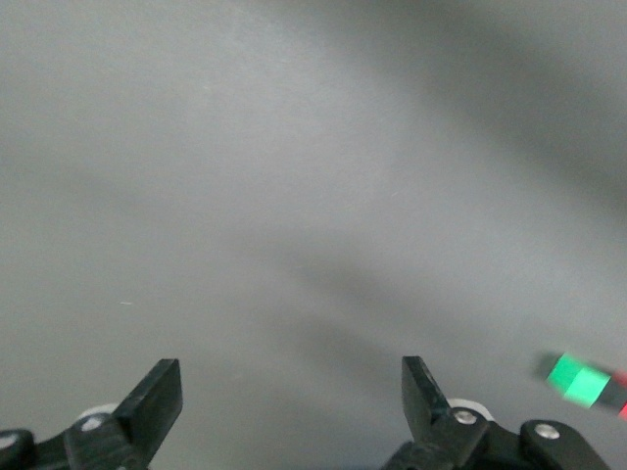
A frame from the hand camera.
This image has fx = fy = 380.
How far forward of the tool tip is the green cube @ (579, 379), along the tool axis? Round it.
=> 26 centimetres
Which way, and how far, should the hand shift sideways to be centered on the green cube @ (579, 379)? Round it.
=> Right by 31 centimetres
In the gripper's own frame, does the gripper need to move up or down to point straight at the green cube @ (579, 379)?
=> Down
